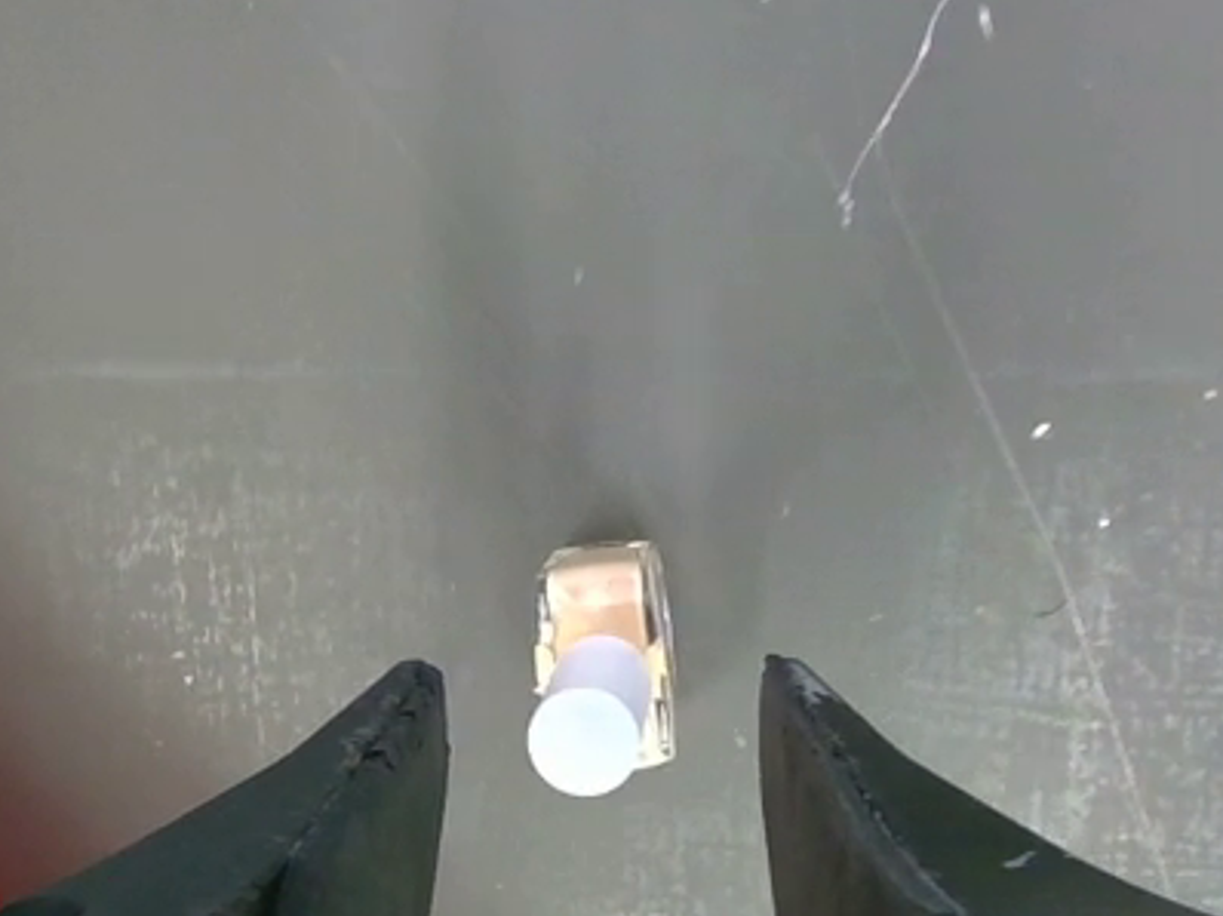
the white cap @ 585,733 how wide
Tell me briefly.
1.4 cm, roughly.
